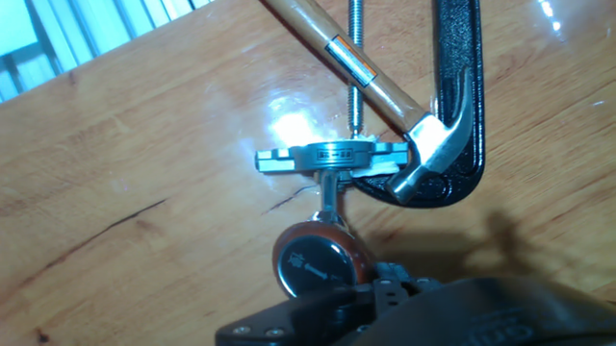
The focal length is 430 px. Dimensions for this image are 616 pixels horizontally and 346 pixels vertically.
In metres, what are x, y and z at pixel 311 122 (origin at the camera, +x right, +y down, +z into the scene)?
(-0.003, -0.055, 0.456)

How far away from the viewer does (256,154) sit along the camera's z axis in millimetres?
427

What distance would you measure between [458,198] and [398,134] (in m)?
0.088

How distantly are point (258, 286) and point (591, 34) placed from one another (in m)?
0.433

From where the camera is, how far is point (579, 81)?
450 millimetres

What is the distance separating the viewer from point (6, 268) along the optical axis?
0.463 metres

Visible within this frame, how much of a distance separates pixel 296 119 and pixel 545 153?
259 millimetres

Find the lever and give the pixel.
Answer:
(318,263)

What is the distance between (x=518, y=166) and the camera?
45.1 centimetres

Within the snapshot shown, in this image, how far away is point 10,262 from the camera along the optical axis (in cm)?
46.3

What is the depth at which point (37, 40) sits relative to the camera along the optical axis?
17.01 inches

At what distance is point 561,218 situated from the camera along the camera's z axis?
45.0cm

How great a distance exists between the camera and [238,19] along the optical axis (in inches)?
18.03

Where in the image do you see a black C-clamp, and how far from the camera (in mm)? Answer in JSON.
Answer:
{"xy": [461, 107], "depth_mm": 405}

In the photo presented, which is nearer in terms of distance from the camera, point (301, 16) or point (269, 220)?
point (301, 16)

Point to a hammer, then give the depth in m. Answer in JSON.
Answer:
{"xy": [385, 91], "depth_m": 0.413}

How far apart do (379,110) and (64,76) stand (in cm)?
33.5

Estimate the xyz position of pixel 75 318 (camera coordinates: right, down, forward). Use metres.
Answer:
(-0.252, 0.152, 0.461)

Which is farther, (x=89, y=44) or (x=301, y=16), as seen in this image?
(x=89, y=44)
